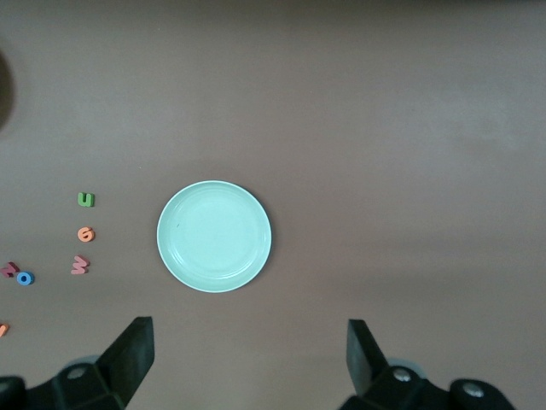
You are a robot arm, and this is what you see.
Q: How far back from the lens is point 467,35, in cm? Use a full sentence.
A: In this image, the depth of point 467,35 is roughly 55.7 centimeters.
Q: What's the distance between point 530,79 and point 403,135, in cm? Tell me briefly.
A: Straight-line distance, point 530,79 to point 403,135: 23.5 centimeters.
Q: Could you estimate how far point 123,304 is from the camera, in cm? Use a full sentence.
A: Seen from the camera, point 123,304 lies at a depth of 61.6 centimeters.
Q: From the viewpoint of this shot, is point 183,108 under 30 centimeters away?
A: No.
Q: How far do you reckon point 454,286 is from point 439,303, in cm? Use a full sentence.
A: A string stretched from point 454,286 to point 439,303 would measure 4.2 centimeters.
